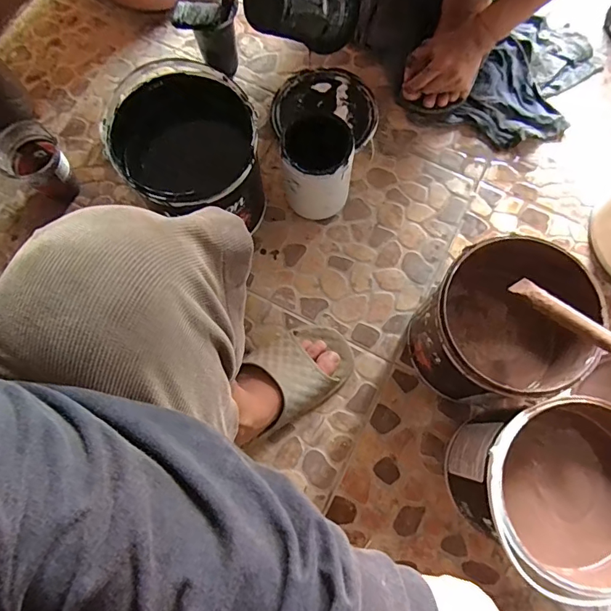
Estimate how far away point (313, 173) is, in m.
0.615
